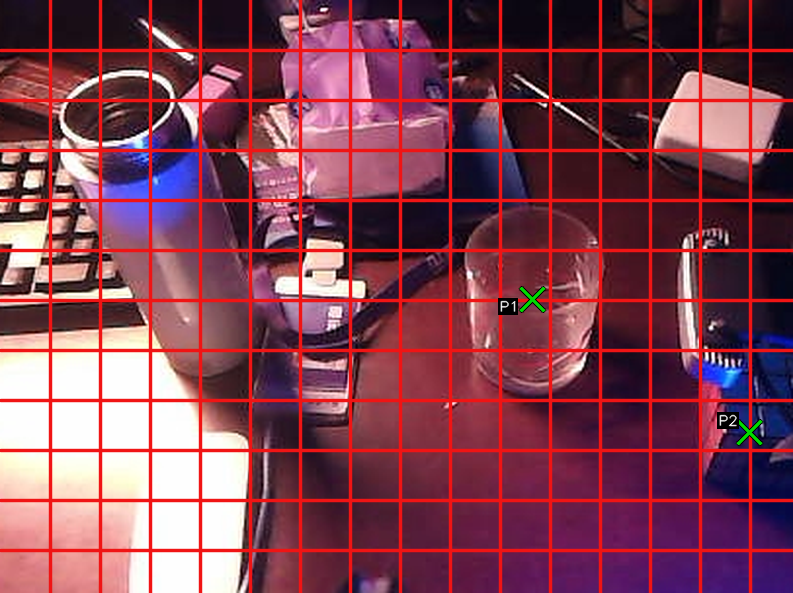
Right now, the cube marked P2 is 0.397 metres from the gripper tips.
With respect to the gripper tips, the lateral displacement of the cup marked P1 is 0.050 metres right.
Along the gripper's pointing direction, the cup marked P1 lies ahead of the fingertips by 0.384 metres.
